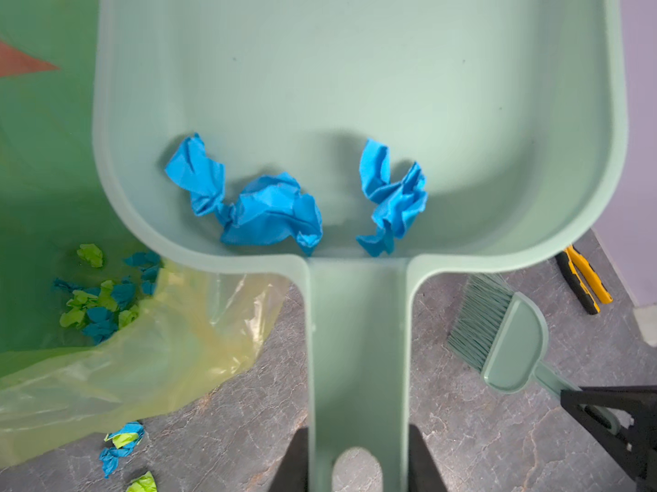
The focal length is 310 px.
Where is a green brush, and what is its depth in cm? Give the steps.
Location: (498, 337)
Edges: (482, 376), (542, 314)
Size in pixels = sqrt((542 - 482)^2 + (376 - 314)^2) = 86 px
True size ≈ 10.4 cm
Depth = focal length * true size / size in pixels = 310 * 10.4 / 86 = 37.5 cm
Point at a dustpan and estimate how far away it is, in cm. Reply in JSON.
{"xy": [486, 86], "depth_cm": 11.2}
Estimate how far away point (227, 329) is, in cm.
17.9
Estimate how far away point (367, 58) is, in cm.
11.4
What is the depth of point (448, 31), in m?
0.112
